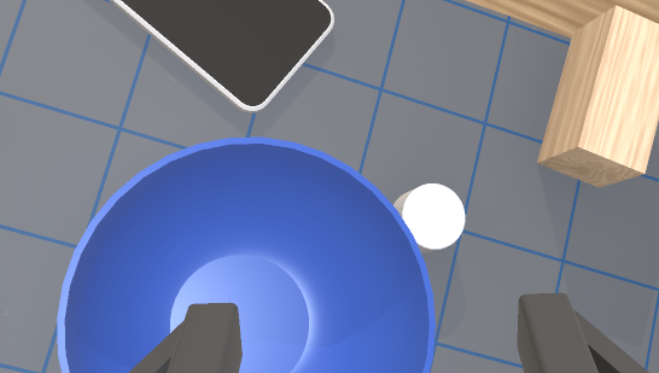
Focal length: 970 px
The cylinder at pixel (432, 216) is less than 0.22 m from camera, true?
no
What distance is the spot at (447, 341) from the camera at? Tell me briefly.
About 0.493 m from the camera.
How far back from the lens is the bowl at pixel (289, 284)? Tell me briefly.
It's about 0.475 m away.
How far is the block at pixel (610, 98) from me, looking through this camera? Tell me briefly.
Around 0.482 m.
